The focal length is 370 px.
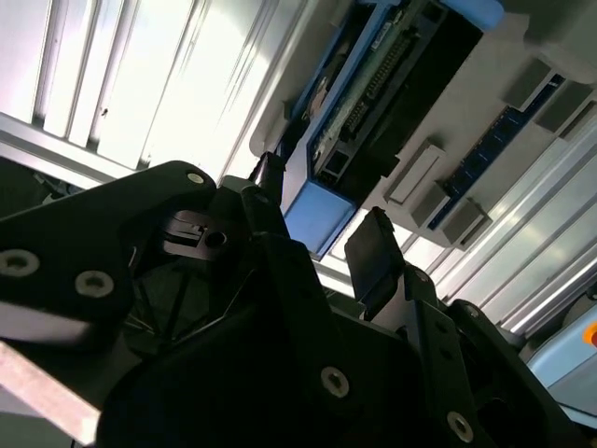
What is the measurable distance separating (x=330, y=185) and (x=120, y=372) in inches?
3.70

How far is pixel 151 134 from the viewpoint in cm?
28.3

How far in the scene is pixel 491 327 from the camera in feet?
0.380

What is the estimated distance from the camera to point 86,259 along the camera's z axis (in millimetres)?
68

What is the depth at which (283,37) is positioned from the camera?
24.9 cm

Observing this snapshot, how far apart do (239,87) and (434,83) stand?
0.586ft

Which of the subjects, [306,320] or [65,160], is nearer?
[306,320]

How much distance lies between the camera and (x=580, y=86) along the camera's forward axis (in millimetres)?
251

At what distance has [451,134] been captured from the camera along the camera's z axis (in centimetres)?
28.0

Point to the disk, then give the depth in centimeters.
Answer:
(322,210), 13.8 centimeters

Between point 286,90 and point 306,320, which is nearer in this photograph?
point 306,320

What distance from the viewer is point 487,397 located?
96mm

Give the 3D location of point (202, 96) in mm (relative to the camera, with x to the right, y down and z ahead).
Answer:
(-69, -91, 269)

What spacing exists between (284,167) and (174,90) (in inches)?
6.41

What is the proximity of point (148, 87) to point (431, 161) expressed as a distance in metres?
0.216

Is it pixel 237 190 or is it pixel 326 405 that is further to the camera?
pixel 237 190

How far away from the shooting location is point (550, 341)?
0.367 metres

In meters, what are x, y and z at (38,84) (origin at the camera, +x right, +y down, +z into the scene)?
(-0.184, -0.098, 0.260)
